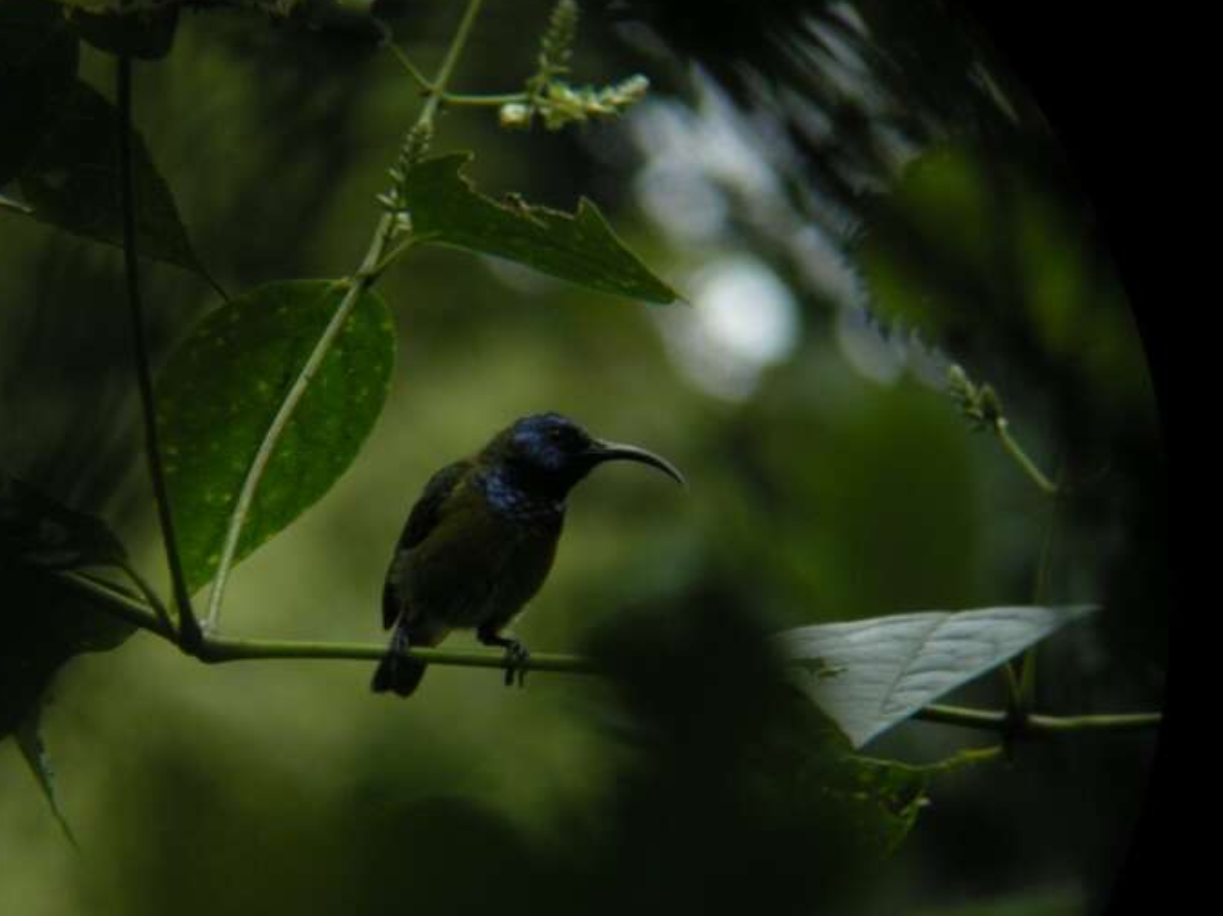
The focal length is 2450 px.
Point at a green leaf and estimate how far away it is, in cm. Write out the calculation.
Location: (909, 657)
Endpoints: (797, 686), (1095, 610)
Size in pixels = sqrt((1095 - 797)^2 + (686 - 610)^2) = 308 px
Real size: about 7.3 cm
Distance from the camera = focal length * real size / size in pixels = 2450 * 7.3 / 308 = 58.1 cm
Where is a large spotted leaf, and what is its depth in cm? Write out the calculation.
Location: (247, 405)
Endpoints: (185, 579), (342, 285)
Size in pixels = sqrt((342 - 185)^2 + (579 - 285)^2) = 333 px
Real size: about 8.9 cm
Distance from the camera = focal length * real size / size in pixels = 2450 * 8.9 / 333 = 65.5 cm
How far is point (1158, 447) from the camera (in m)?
0.59
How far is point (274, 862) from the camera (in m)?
0.46
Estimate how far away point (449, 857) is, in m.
0.46
